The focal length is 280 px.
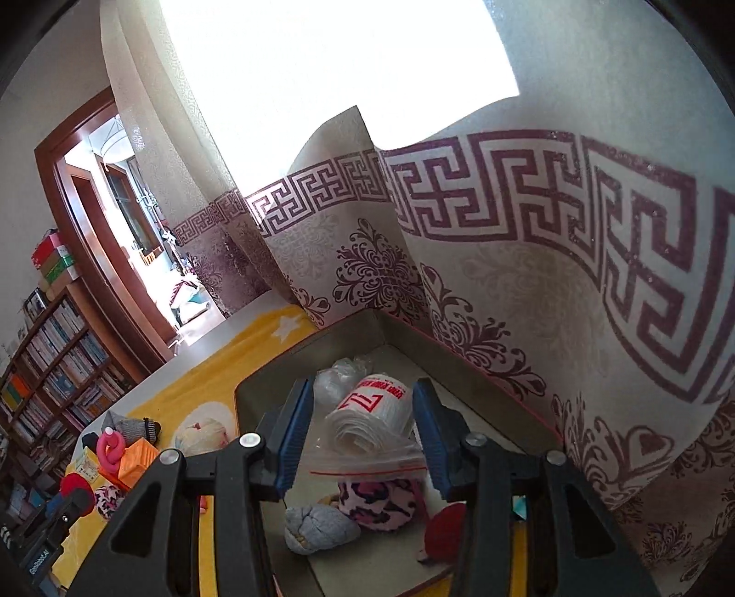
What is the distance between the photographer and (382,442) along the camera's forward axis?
0.090 meters

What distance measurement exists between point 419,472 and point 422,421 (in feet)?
0.077

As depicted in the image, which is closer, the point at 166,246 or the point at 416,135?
the point at 416,135

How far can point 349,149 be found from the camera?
0.716ft

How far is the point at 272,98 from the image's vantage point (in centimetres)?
20.1

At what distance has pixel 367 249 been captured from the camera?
0.307 metres

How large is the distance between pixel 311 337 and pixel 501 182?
0.241 metres

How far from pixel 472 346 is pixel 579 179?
0.126m

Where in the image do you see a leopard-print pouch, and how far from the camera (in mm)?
[379, 503], 142 mm

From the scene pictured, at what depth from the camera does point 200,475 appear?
62 mm

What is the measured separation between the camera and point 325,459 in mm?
92

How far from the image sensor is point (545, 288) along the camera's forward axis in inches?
4.26

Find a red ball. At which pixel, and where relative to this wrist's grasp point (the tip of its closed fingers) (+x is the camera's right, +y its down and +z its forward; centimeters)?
(448,533), offset (4.4, 7.8, -2.0)

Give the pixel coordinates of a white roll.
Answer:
[375,416]

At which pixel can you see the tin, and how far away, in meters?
[257,391], 0.278 meters

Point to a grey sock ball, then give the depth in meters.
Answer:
(317,528), 0.134 meters

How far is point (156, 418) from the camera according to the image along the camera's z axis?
375mm

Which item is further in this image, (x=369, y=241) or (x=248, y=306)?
(x=248, y=306)

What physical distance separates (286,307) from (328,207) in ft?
0.808

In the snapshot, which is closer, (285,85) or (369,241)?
(285,85)

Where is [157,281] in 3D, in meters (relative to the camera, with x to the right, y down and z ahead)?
(-2.500, -0.392, 2.780)

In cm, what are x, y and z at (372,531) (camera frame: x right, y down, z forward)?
(0.8, 15.2, 15.4)
